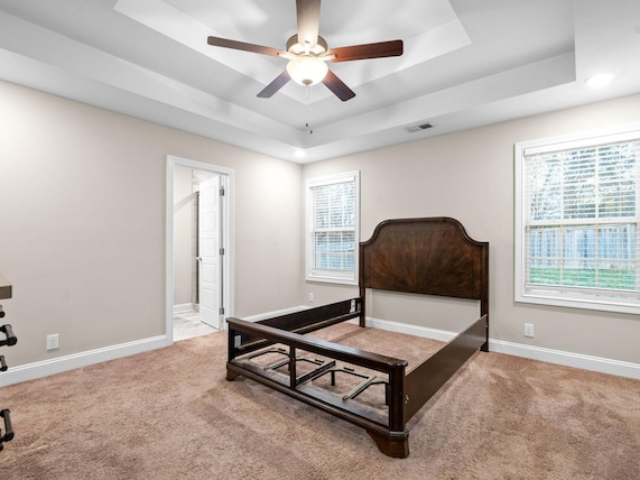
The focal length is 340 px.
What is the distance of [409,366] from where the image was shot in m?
3.13

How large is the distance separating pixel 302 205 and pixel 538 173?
10.5 ft

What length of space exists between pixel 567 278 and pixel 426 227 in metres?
1.44

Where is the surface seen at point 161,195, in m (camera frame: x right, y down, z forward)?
(-1.71, -0.48, 3.68)

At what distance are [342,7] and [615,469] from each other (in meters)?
3.27

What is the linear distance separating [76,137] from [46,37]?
0.85m

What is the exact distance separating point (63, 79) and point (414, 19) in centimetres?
280

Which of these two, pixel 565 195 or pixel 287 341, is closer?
pixel 287 341

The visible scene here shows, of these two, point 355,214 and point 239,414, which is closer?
point 239,414

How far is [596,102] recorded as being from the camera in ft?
9.82

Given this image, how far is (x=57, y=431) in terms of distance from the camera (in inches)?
81.7

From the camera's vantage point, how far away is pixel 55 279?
2981mm

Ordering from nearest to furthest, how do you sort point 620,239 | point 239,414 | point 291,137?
1. point 239,414
2. point 620,239
3. point 291,137

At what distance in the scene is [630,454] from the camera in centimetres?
182

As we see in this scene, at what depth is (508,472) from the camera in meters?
1.68

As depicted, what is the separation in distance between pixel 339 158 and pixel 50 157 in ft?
10.8

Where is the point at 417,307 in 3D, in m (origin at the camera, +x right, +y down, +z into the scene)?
(1.19, 0.83, 4.08)

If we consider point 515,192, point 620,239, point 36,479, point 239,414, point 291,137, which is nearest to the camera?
point 36,479

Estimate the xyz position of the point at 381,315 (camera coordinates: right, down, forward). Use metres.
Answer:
(0.82, 1.00, 4.41)

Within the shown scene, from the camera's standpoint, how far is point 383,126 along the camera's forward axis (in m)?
3.78

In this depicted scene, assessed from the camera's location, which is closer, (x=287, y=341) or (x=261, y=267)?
(x=287, y=341)

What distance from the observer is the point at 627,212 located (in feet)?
9.36

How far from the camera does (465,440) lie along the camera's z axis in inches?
77.0
